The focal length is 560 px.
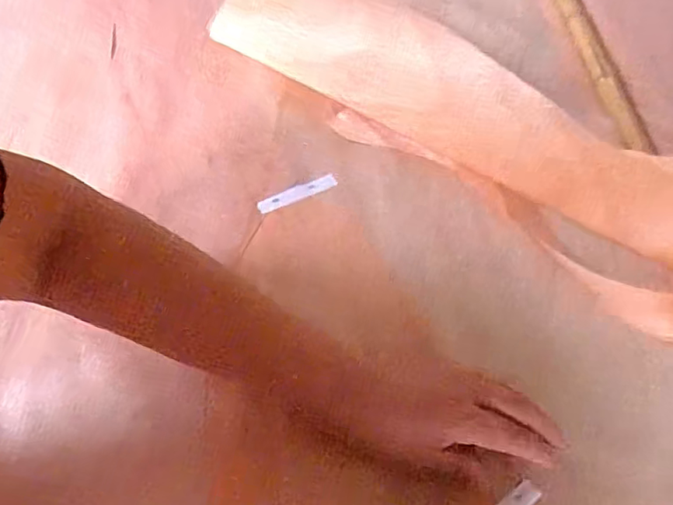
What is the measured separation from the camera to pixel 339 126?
52.1 cm

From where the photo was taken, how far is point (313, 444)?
356 mm

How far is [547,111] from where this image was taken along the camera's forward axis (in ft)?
1.399

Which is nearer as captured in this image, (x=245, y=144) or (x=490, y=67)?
(x=490, y=67)

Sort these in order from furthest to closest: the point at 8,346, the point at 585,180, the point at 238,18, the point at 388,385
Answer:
the point at 238,18 → the point at 8,346 → the point at 585,180 → the point at 388,385

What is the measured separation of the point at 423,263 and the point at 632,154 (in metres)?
0.171

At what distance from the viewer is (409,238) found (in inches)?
18.14

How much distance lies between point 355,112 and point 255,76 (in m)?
0.110

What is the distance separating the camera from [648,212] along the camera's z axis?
407 millimetres

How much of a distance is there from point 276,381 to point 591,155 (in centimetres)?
28.3

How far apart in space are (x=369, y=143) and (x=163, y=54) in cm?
24.0

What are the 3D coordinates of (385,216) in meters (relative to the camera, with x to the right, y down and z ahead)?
(0.041, -0.030, 0.471)

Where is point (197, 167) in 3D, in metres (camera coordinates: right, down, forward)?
(-0.125, -0.076, 0.503)

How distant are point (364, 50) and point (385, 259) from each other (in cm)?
19.3

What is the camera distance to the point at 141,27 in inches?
23.37

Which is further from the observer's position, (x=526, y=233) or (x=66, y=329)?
(x=66, y=329)

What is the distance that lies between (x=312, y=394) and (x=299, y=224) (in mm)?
165

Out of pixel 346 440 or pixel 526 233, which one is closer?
pixel 346 440

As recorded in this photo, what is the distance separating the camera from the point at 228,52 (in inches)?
22.20

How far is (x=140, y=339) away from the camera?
0.354 meters

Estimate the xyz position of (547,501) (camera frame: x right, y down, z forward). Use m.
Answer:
(0.134, 0.158, 0.355)

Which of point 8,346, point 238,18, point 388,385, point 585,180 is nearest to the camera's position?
point 388,385

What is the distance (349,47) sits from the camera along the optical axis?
514 mm
